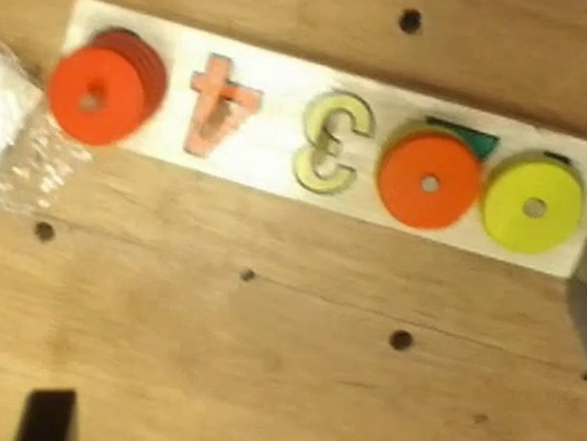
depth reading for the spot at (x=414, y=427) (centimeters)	45.8
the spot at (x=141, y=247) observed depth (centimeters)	44.2
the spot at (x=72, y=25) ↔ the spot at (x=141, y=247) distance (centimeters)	9.6
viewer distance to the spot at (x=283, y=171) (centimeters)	41.9
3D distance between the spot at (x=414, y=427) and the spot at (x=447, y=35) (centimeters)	16.6
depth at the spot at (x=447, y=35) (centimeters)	40.8
